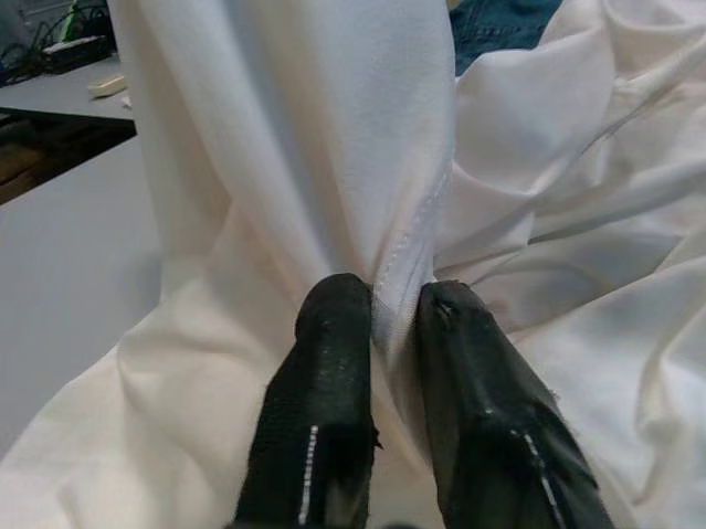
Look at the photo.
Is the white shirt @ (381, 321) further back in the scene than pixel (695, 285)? No.
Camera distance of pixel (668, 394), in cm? 13.4cm.
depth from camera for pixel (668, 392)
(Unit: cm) 13.4cm.
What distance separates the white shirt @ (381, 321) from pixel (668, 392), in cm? 10.7cm.
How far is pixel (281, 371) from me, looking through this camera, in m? 0.066m.
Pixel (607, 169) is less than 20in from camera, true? Yes.
